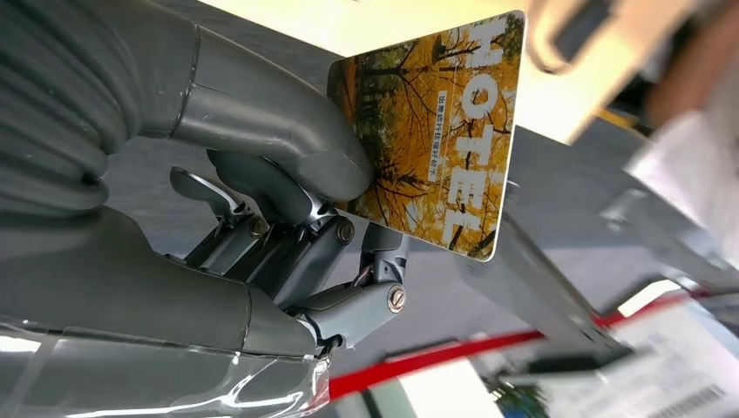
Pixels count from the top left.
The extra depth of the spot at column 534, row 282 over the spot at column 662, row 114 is 48 centimetres.
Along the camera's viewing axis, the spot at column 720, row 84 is 61 centimetres out.
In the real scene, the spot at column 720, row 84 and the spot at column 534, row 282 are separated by 71 centimetres, point to point.
